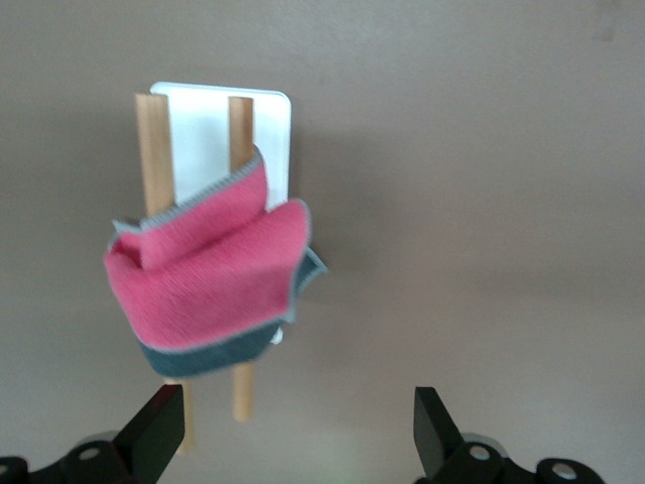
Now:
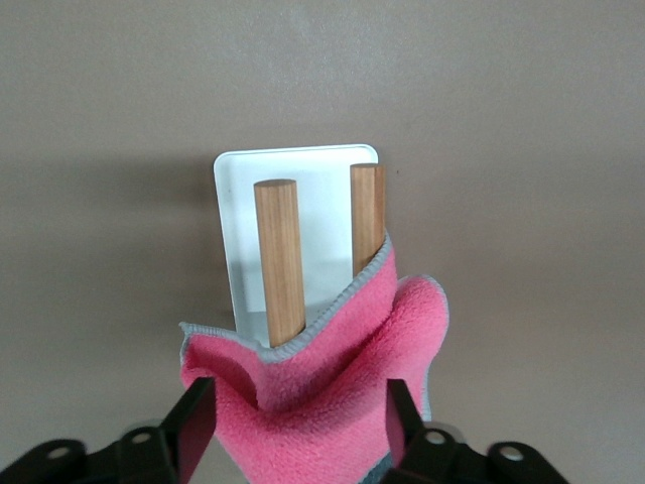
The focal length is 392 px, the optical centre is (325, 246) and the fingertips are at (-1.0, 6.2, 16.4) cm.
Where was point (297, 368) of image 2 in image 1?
[162, 235]
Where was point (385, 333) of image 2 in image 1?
[246, 230]
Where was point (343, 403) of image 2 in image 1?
[197, 270]
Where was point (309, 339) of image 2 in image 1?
[174, 216]
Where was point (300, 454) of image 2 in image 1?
[160, 299]
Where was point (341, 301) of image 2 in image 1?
[205, 195]
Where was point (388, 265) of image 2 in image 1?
[252, 178]
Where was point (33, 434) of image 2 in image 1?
out of view
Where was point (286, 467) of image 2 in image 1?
[149, 306]
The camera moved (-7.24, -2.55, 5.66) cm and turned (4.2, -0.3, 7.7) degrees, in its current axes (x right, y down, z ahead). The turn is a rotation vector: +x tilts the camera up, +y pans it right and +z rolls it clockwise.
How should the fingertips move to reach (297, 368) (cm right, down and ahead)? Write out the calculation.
In image 1: (162, 235)
Lens distortion: small
With the camera's turn undone = (162, 235) rotated by (-4.2, 0.3, -7.7) degrees = (166, 285)
Parallax in x = 166 - 297 = -131 px
Pixels from centre = 166 - 325 = -159 px
Depth = (focal length × move right - pixels from centre × move ahead) / parallax = (392 × (-7.24) - (-159) × 5.66) / (-131) = (-2838.08 - (-899.94)) / (-131) = -1938.14 / (-131) = 14.8 cm
Right of the camera = (x - centre x) × depth / focal length = (297 - 325) × 14.8 / 392 = -1.1 cm
Down from the camera = (y - centre y) × depth / focal length = (368 - 246) × 14.8 / 392 = 4.6 cm
Offset = (right, down, depth) - fingertips = (-1.1, 4.6, 14.8) - (-1.0, 6.2, 16.4) = (-0.1, -1.6, -1.6) cm
If I closed now, would that point be between the fingertips? maybe
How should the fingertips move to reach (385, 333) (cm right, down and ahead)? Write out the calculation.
In image 1: (246, 230)
Lens distortion: small
With the camera's turn undone = (246, 230) rotated by (-4.2, 0.3, -7.7) degrees = (249, 269)
Parallax in x = 249 - 385 = -136 px
Pixels from centre = 249 - 325 = -76 px
Depth = (focal length × move right - pixels from centre × move ahead) / parallax = (392 × (-7.24) - (-76) × 5.66) / (-136) = (-2838.08 - (-430.16)) / (-136) = -2407.92 / (-136) = 17.7 cm
Right of the camera = (x - centre x) × depth / focal length = (385 - 325) × 17.7 / 392 = 2.7 cm
Down from the camera = (y - centre y) × depth / focal length = (333 - 246) × 17.7 / 392 = 3.9 cm
Offset = (right, down, depth) - fingertips = (2.7, 3.9, 17.7) - (-1.0, 6.2, 16.4) = (3.7, -2.3, 1.3) cm
If I closed now, would that point be between the fingertips? no
